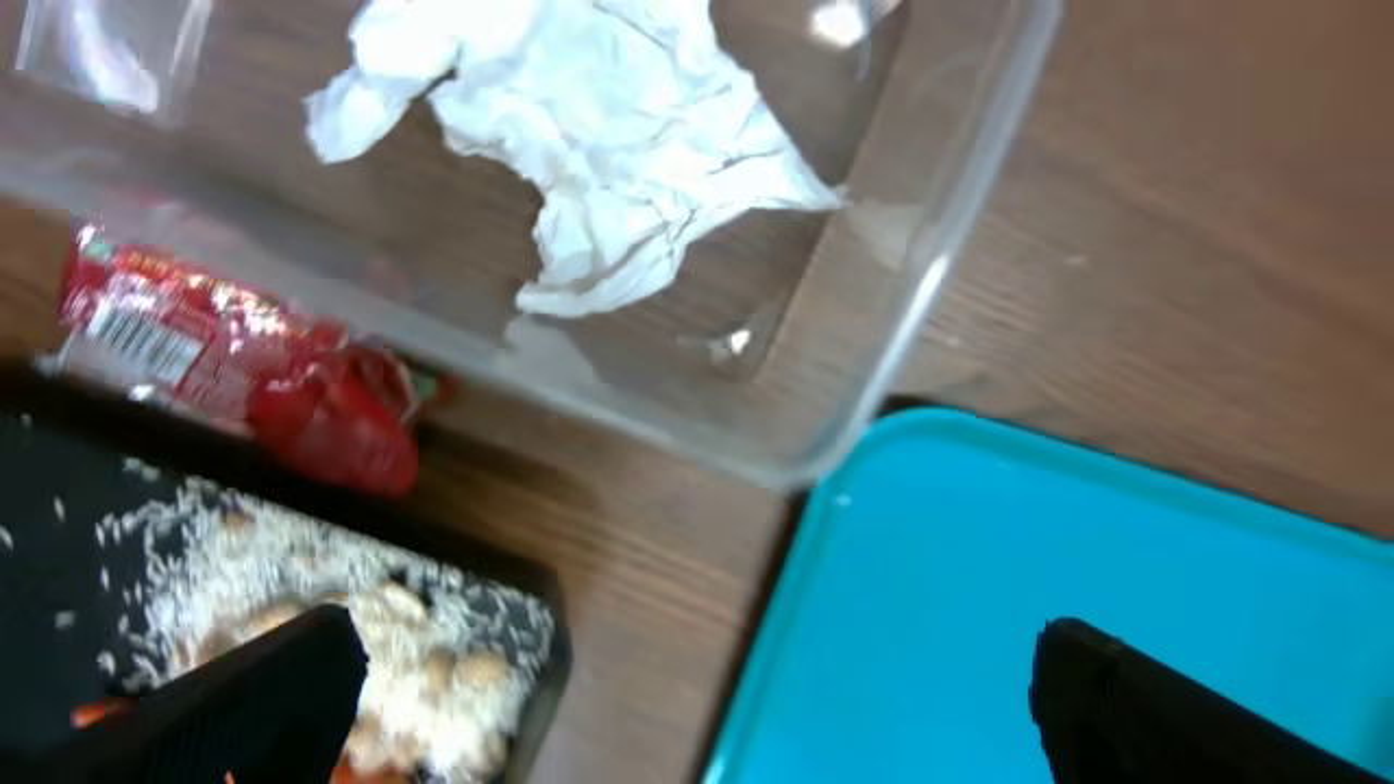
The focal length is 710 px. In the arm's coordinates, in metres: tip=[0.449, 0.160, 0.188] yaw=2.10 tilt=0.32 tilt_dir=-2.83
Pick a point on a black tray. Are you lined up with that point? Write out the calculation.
Black tray: pixel (66, 467)
Going straight down, the gripper lands at: (662, 411)
Offset right in the picture ≈ -0.230 m
Offset up in the picture ≈ -0.023 m
Picture right, in the arm's axes = (cos(yaw), sin(yaw)) = (cos(2.10), sin(2.10)) = (-0.505, 0.863)
Picture up, in the arm's axes = (-sin(yaw), cos(yaw)) = (-0.863, -0.505)
Move = offset right × picture right + offset up × picture up = -0.230 × (-0.505, 0.863) + (-0.023) × (-0.863, -0.505) = (0.136, -0.187) m
New position = tip + move = (0.449, 0.160) + (0.136, -0.187) = (0.585, -0.027) m
Distance to move = √(0.136² + (-0.187)²) = 0.231 m
Lined up (within 0.02 m)? 0.231 ≥ 0.02, so no
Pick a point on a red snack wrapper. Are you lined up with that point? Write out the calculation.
Red snack wrapper: pixel (242, 377)
Going straight down, the gripper lands at: (662, 411)
Offset right in the picture ≈ -0.151 m
Offset up in the picture ≈ 0.014 m
Picture right, in the arm's axes = (cos(yaw), sin(yaw)) = (cos(2.10), sin(2.10)) = (-0.505, 0.863)
Picture up, in the arm's axes = (-sin(yaw), cos(yaw)) = (-0.863, -0.505)
Move = offset right × picture right + offset up × picture up = -0.151 × (-0.505, 0.863) + 0.014 × (-0.863, -0.505) = (0.064, -0.137) m
New position = tip + move = (0.449, 0.160) + (0.064, -0.137) = (0.513, 0.023) m
Distance to move = √(0.064² + (-0.137)²) = 0.151 m
Lined up (within 0.02 m)? 0.151 ≥ 0.02, so no
